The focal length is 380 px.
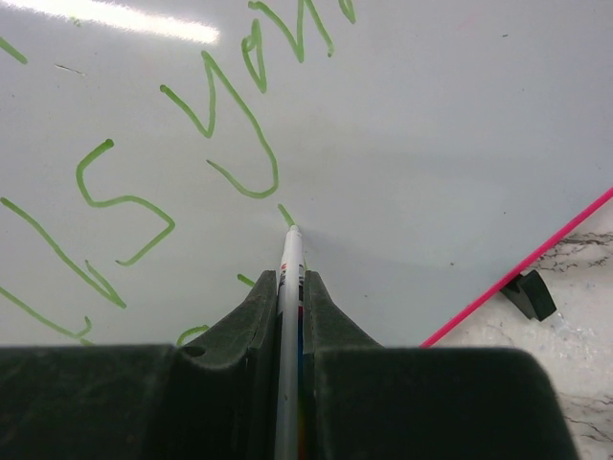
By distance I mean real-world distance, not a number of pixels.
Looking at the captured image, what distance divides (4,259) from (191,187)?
10.1 cm

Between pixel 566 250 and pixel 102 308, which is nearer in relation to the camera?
pixel 102 308

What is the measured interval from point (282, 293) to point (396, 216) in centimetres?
10.8

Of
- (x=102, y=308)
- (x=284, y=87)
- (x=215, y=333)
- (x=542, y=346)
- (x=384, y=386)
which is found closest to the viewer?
(x=384, y=386)

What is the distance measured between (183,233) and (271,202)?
0.05m

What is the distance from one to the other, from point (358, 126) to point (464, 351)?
16.8cm

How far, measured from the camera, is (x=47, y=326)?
0.640 feet

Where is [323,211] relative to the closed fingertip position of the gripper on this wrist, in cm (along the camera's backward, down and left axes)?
(-5.7, -3.1, -1.4)

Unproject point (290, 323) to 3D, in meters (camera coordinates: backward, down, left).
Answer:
(-0.112, 0.027, 0.005)

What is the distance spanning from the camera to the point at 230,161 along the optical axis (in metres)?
0.19

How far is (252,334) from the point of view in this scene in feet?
0.29

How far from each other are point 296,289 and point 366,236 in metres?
0.09

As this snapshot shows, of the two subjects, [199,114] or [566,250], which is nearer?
[199,114]

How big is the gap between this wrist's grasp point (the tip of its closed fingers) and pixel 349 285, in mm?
74

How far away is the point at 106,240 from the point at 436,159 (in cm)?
18.2

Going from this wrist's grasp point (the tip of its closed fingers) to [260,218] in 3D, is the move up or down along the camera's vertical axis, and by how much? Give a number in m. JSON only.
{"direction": "up", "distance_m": 0.027}

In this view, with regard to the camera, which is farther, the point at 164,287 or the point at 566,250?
the point at 566,250

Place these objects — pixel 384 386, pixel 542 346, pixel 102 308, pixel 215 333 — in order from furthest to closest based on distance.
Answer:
1. pixel 542 346
2. pixel 102 308
3. pixel 215 333
4. pixel 384 386

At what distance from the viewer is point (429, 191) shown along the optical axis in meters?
0.21

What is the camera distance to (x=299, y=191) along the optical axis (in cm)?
20.0

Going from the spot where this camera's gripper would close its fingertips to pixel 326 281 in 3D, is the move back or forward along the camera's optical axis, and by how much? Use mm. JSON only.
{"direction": "forward", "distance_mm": 64}

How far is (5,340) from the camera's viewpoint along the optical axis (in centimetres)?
18.9

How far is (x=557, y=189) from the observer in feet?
0.74

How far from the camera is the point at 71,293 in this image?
19.7cm

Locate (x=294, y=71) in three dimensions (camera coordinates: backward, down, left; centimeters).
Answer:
(-18.1, -7.8, 0.7)

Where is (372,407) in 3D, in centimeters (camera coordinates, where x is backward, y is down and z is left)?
(-3.2, 1.5, -0.5)

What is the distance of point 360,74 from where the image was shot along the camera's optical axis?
184mm
